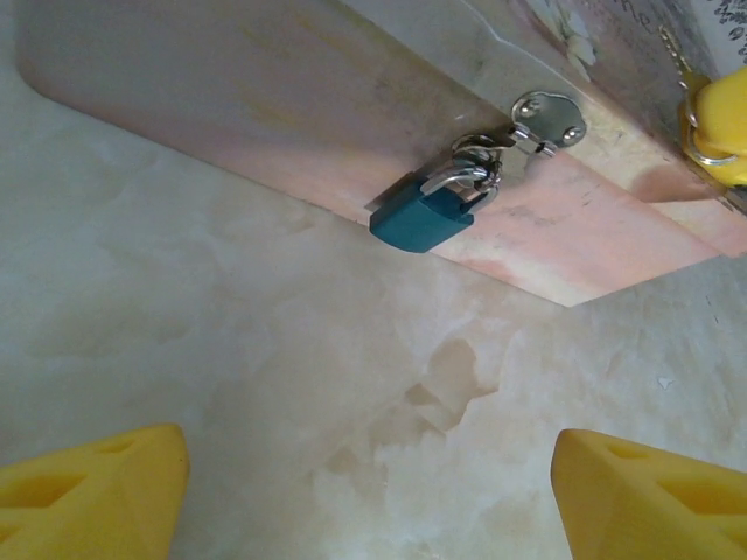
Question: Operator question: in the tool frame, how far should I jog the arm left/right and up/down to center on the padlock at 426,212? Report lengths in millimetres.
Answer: right: 17; up: 30

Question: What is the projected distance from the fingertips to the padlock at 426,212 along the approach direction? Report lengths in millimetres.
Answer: 66

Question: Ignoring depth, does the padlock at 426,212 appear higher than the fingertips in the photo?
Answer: yes

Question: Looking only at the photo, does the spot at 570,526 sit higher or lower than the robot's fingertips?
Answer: lower

